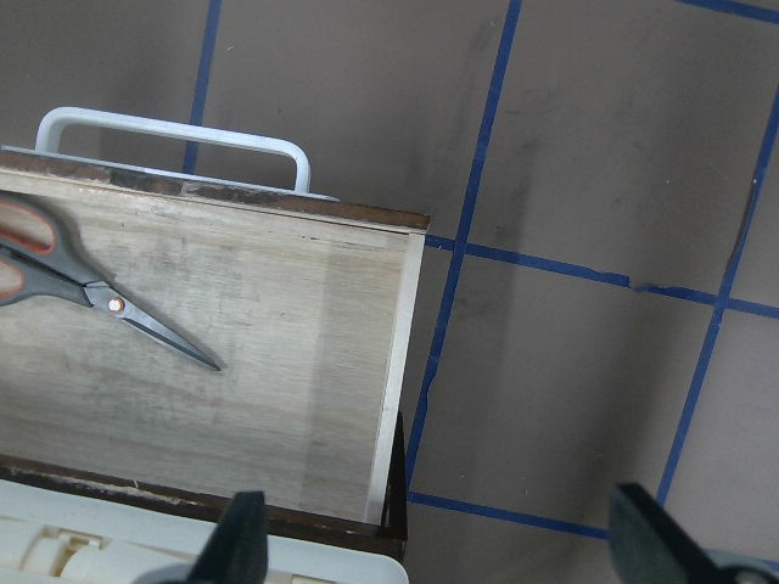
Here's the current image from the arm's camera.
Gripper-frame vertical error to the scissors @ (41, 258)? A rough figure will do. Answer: You'd move 59 mm up.
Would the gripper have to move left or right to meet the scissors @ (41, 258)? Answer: From what I can see, left.
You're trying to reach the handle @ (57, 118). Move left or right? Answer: Left, I think.
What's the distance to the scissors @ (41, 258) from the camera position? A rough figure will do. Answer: The scissors @ (41, 258) sit about 370 mm away.
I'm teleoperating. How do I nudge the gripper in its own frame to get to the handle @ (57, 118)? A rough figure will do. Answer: Shift 215 mm left, 144 mm up and 192 mm forward.
